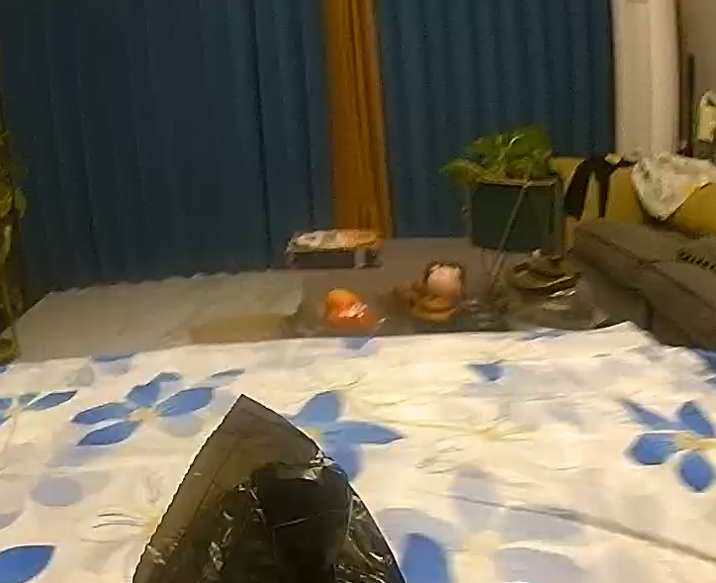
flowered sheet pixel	(586, 482)
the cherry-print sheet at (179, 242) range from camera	Cherry-print sheet not visible
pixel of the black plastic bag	(280, 541)
